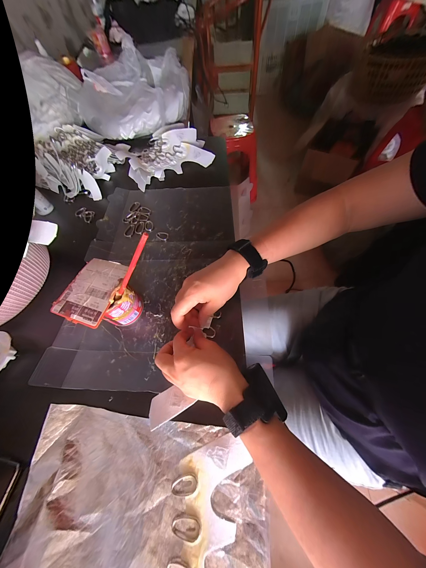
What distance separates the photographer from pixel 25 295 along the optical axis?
14.68 inches

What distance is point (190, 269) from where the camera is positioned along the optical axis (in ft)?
1.193

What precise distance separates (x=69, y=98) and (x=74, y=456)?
862 mm

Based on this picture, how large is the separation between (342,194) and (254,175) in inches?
54.39

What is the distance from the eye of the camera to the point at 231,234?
1.301 feet

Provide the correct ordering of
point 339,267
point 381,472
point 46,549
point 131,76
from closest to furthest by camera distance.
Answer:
point 46,549
point 381,472
point 131,76
point 339,267

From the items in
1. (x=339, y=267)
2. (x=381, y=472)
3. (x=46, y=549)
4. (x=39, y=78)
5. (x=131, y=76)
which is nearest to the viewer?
(x=46, y=549)

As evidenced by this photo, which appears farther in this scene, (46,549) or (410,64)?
(410,64)

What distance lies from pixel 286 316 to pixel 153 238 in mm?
347

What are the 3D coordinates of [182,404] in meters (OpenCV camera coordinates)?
(-0.041, 0.164, 0.262)

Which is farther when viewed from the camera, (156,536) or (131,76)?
(131,76)

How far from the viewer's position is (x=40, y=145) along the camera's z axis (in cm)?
49.8

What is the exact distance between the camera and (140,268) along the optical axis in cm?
37.7

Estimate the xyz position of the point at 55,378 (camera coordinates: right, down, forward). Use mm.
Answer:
(-236, 142, 288)

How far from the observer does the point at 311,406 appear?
1.213ft

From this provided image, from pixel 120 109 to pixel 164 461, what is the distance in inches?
32.85

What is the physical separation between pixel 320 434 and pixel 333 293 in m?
0.288

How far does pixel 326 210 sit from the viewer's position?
0.263m

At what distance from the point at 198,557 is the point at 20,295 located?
472mm

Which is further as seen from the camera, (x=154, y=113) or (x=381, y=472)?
(x=154, y=113)

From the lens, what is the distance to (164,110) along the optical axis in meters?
0.550

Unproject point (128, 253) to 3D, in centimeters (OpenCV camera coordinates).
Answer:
(-17.6, -6.4, 39.8)

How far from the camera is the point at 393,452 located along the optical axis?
0.891 feet
